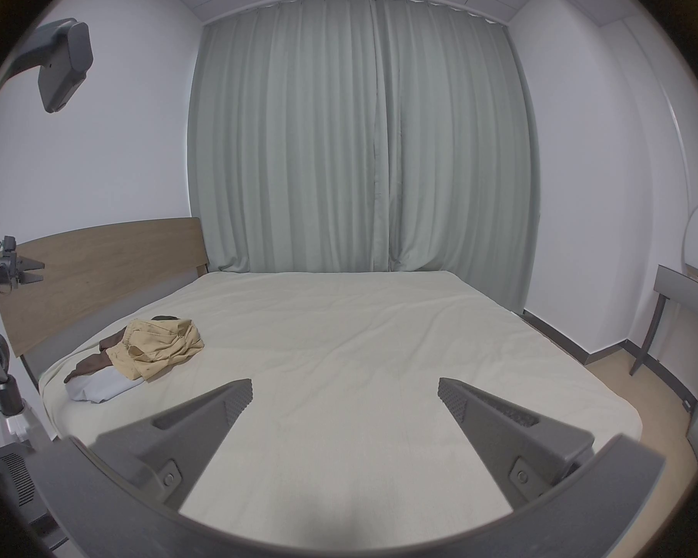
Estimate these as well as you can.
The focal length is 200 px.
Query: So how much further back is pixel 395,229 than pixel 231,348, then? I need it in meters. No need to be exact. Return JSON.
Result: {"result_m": 0.8}
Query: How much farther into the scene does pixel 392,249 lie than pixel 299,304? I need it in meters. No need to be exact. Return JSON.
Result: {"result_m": 0.5}
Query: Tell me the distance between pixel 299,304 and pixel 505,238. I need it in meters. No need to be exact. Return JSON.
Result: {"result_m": 1.6}
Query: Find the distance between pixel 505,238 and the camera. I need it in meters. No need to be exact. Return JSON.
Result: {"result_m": 1.3}
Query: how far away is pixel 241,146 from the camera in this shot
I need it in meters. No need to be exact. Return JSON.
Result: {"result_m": 1.2}
